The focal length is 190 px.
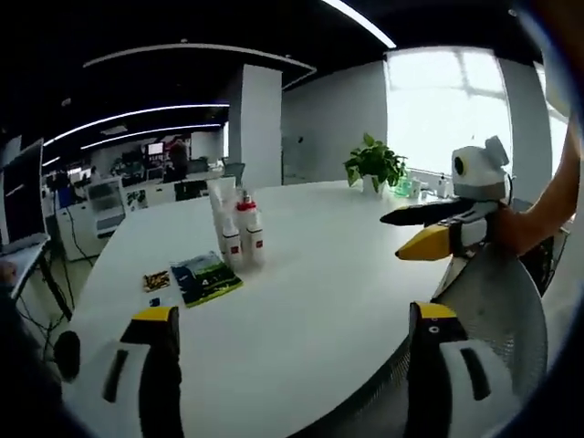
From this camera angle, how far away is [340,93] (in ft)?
8.460

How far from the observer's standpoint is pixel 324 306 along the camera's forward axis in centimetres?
28.1

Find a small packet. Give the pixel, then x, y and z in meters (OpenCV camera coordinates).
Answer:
(156, 280), at (-0.287, 0.128, 0.308)

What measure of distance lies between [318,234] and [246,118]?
2681 millimetres

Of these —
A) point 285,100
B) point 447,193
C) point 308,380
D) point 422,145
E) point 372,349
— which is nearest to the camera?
point 308,380

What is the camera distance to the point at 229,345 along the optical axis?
0.664 ft

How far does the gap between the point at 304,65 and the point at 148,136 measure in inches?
171.63

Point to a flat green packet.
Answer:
(205, 276)

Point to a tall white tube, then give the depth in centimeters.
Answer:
[222,203], 34.7 centimeters

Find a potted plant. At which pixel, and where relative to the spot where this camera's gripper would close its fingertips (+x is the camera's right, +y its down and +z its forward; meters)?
[374,164], offset (0.442, -0.350, 0.848)

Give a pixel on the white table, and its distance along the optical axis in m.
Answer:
(338, 274), 0.364 m

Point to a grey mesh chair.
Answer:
[493, 301]

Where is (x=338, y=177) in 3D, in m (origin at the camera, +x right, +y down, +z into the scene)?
(0.699, -0.660, 2.973)

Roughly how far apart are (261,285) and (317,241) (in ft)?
0.730

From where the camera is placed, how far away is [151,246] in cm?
44.4

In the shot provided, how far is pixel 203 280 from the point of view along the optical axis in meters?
0.323

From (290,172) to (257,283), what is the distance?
3.681m

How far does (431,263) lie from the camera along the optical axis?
1.220 feet

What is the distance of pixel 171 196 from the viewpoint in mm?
1971

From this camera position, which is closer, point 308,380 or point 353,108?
point 308,380

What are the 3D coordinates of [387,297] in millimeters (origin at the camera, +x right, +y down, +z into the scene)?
(161, 136, 288)

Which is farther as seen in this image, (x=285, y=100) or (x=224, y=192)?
(x=285, y=100)

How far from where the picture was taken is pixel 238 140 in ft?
8.849
